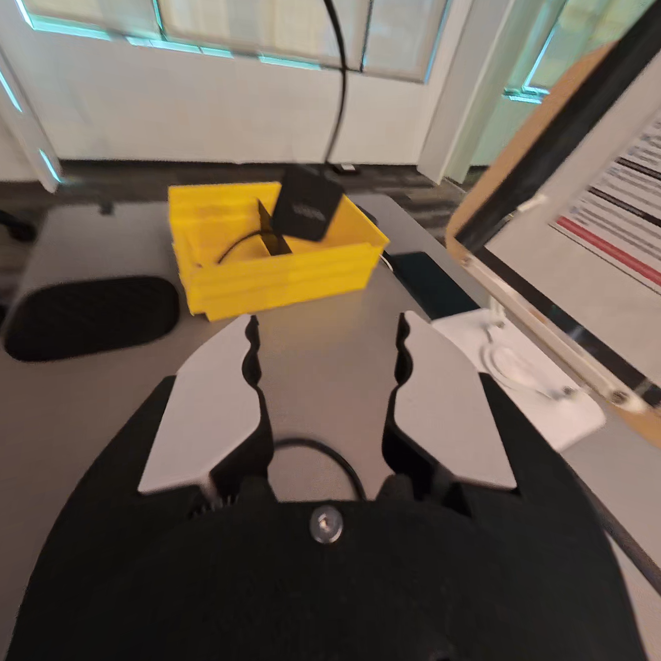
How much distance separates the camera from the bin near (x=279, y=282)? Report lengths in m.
0.394
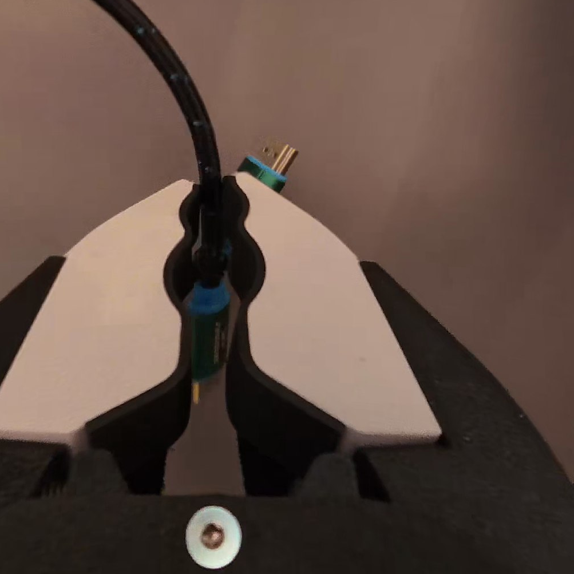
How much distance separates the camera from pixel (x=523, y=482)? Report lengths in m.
0.069
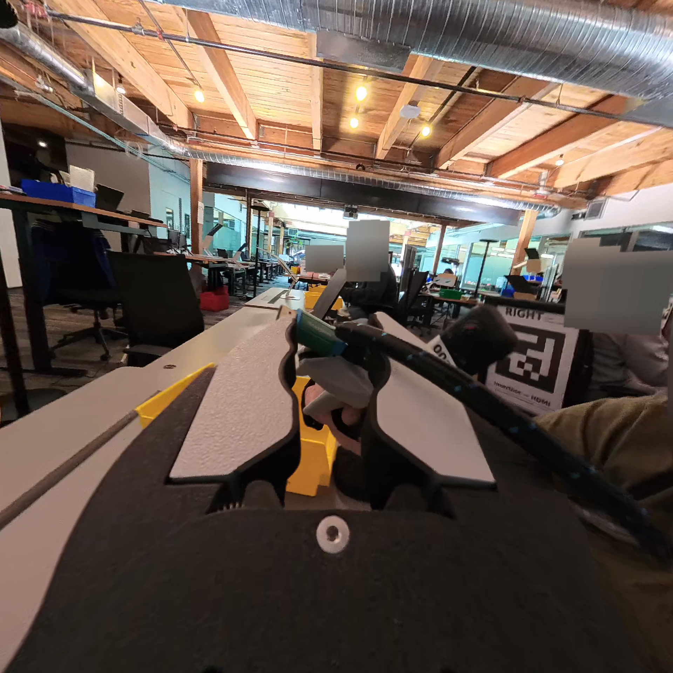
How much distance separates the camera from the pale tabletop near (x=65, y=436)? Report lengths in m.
0.478
